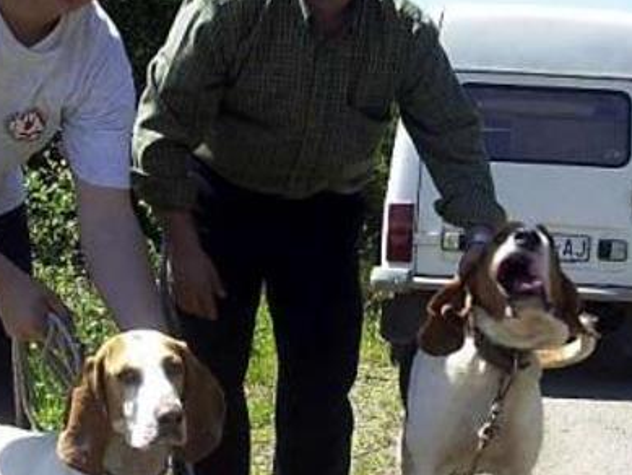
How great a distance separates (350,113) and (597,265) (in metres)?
5.56

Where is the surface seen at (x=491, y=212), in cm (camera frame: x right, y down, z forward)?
(50, -7, 409)

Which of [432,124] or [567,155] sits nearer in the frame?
[432,124]

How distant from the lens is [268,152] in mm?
4111

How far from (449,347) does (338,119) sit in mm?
710

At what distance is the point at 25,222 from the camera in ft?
12.6

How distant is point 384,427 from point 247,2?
348 centimetres

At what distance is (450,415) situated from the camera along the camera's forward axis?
3.93 metres

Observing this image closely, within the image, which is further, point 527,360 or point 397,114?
point 397,114

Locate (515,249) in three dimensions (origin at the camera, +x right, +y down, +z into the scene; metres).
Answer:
(0.53, 0.03, 3.79)

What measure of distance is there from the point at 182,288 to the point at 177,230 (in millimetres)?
162

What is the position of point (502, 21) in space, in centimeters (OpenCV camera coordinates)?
(124, -142, 957)

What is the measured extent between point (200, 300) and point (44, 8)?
108 cm

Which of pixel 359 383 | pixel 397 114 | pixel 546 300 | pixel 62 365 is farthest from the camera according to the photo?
pixel 359 383

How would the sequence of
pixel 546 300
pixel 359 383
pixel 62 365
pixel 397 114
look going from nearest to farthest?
pixel 62 365 < pixel 546 300 < pixel 397 114 < pixel 359 383

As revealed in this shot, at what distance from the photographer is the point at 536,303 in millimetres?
3797

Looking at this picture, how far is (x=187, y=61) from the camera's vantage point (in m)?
3.99

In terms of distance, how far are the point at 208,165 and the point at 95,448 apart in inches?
54.5

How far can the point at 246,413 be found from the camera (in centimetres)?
441

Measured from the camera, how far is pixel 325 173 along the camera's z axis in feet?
13.7

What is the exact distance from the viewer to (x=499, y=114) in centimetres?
955

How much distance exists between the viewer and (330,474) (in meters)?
4.38

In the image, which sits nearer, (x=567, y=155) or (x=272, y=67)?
(x=272, y=67)
